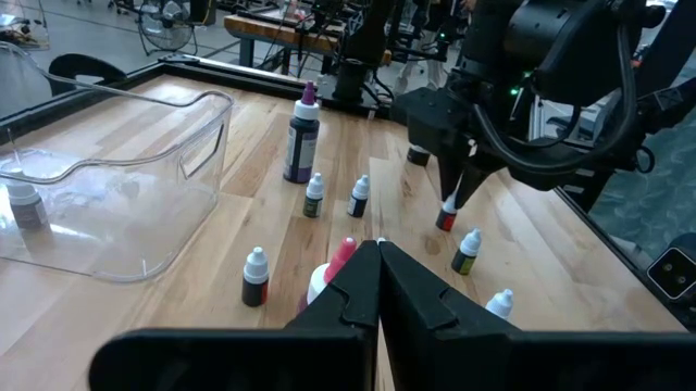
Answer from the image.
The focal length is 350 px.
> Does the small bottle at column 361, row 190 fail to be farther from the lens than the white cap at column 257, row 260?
No.
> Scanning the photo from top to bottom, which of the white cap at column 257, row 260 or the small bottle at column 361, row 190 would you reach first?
The small bottle.
